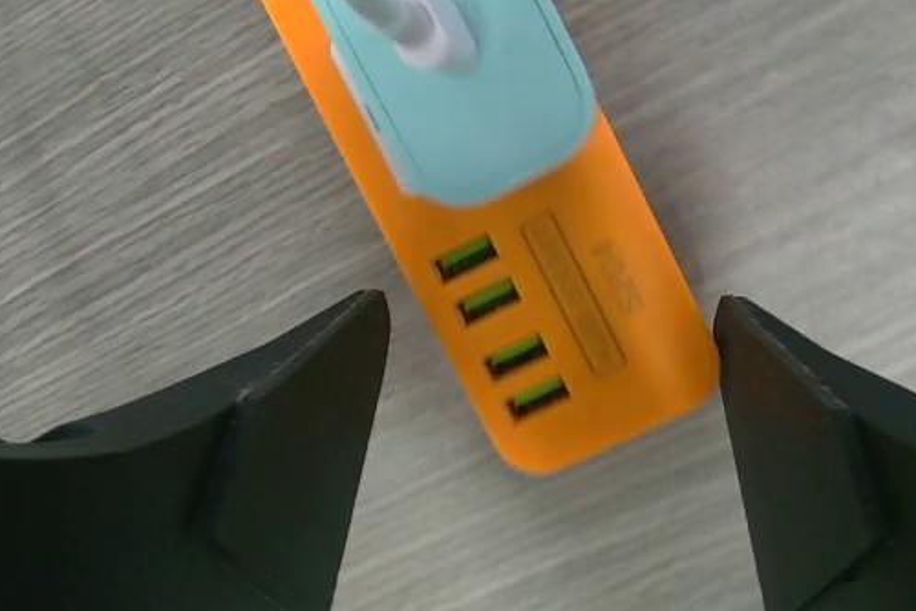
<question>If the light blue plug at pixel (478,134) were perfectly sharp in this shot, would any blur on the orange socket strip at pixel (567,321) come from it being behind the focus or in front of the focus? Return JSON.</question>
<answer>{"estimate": "behind the focus"}</answer>
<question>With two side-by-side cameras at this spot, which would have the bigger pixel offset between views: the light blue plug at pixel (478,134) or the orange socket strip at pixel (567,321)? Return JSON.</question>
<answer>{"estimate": "the light blue plug"}</answer>
